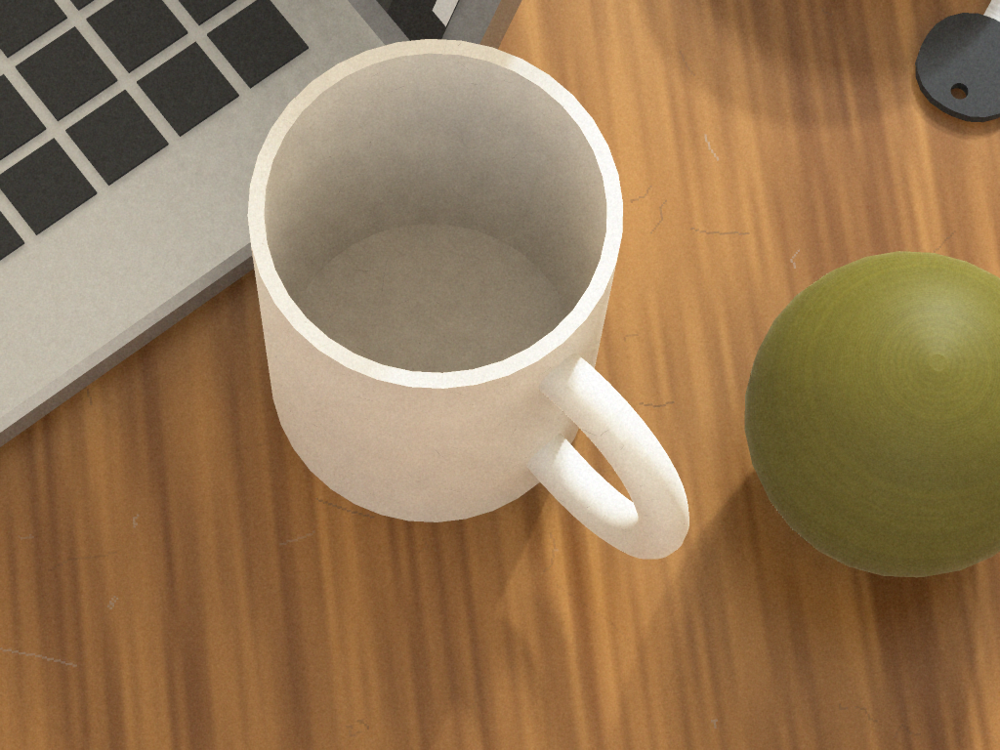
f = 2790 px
(1) How much farther off is pixel (376, 344) than pixel (585, 385)? Round it. Write numbers in words.
Solution: eight centimetres
(2) At what distance from the camera does the mug at (450, 270) appear? Round it. Write numbers in words.
Solution: sixty-one centimetres
(3) From where this photo was taken, how far away is the ball at (885, 414)? Round it. Write numbers in words.
Solution: fifty-four centimetres
(4) Could you estimate how far pixel (784, 371) is from the camera? Round it. Write numbers in words.
Solution: fifty-five centimetres
(5) Distance between pixel (376, 344) and the ball at (885, 414) please
Round it. Write numbers in words.
Solution: twelve centimetres
(6) Need depth of pixel (804, 621) from the camera. Round it. Write numbers in words.
Solution: fifty-nine centimetres
(7) Estimate the camera's range to pixel (470, 359). Round it. Write numbers in words.
Solution: sixty centimetres
(8) Compute the depth of pixel (622, 736) in camera coordinates. Round it. Write numbers in words.
Solution: fifty-eight centimetres
